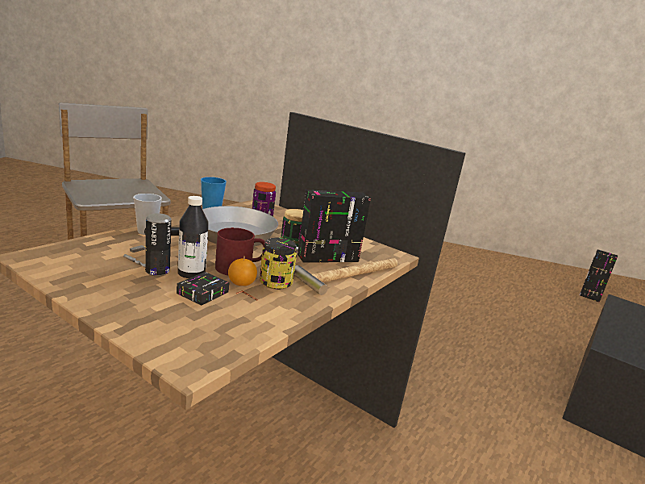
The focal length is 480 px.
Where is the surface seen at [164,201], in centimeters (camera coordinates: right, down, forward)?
(-78.9, -20.4, 239.0)

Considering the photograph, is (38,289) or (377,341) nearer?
(38,289)

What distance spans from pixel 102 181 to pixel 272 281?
1834 mm

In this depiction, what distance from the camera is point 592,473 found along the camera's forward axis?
171.1cm

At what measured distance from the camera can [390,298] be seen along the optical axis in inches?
65.56

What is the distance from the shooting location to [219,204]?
57.42 inches

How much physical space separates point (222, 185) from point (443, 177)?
67.1 cm

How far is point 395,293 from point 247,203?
1.968 feet

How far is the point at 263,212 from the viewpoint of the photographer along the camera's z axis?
145.3cm

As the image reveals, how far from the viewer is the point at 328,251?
1.270 m

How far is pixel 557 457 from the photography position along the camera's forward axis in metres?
1.761

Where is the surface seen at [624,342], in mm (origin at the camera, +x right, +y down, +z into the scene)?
(1221, 406, 1930)

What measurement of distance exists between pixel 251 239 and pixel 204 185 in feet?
1.286

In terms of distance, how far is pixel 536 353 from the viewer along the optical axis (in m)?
2.431

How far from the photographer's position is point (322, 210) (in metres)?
1.218

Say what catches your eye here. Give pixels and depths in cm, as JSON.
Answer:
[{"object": "cup", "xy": [145, 208], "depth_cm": 124.3}, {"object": "box", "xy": [333, 226], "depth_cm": 124.5}, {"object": "mug", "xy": [235, 248], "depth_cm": 110.2}]

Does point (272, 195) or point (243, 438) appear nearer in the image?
point (272, 195)

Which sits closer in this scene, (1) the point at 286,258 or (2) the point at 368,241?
(1) the point at 286,258
